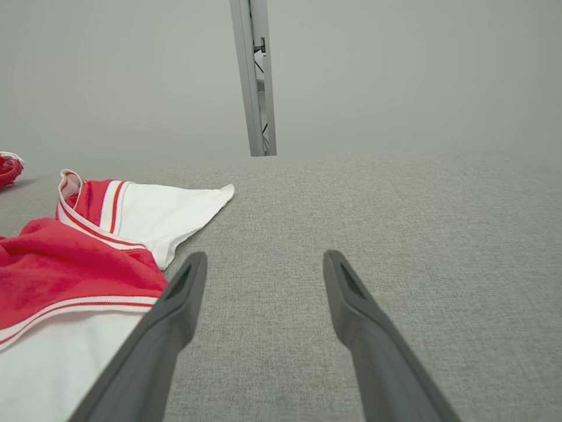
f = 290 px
the surface at column 528, row 203 to the surface at column 60, row 38 dist ... 34 inches
camera-to-surface at column 60, row 38 distance ... 24 inches
the surface at column 277, row 146 distance from viewpoint ... 29 inches
depth of the surface at column 267, row 204 ... 12 inches
depth to the surface at column 287, row 308 ... 7 inches
